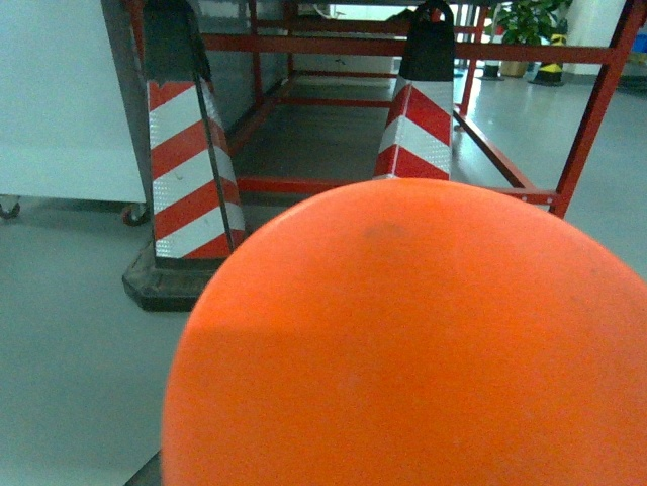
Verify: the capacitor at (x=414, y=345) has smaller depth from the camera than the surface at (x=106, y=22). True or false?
true

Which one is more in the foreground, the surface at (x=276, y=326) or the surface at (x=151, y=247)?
the surface at (x=276, y=326)

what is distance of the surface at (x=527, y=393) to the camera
~6.6 cm

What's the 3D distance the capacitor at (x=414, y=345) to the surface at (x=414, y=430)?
~1.4 cm

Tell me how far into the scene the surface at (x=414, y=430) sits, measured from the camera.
~6.3 cm

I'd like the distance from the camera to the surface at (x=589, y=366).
~6.9 cm

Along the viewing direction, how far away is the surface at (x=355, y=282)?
~8.0 cm

